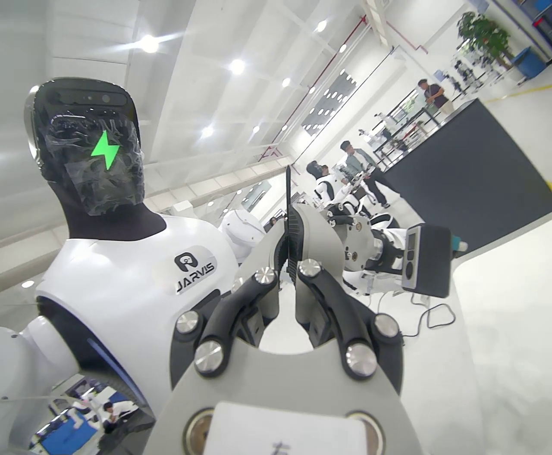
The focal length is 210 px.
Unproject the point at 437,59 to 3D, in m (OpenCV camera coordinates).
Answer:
(3.619, -3.751, 4.712)

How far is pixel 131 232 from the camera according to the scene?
34.0cm

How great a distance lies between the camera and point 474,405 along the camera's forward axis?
2.480 feet

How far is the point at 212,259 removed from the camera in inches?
14.79

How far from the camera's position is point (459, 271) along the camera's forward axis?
0.571 metres

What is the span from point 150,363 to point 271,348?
2.640 m

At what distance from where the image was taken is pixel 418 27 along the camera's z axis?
478.7cm

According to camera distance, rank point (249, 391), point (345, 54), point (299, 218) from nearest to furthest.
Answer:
point (249, 391) → point (299, 218) → point (345, 54)

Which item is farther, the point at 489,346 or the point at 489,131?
the point at 489,131

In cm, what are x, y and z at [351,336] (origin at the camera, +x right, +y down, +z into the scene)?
(2.1, 3.8, 6.4)

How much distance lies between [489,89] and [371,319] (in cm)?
625.6

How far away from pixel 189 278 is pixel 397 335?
0.323 meters

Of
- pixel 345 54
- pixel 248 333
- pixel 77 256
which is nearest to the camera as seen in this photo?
pixel 248 333

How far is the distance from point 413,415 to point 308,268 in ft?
4.462

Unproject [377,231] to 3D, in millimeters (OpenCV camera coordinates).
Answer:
(133, 21, 299)

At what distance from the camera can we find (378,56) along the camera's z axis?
5.570 meters

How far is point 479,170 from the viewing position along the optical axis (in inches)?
50.28

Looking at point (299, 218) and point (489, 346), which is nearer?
point (299, 218)

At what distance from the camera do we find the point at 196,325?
6.9cm

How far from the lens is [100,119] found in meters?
0.311

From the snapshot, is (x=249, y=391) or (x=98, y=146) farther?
(x=98, y=146)

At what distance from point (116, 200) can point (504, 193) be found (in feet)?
6.177

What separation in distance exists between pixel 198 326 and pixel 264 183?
6.710m
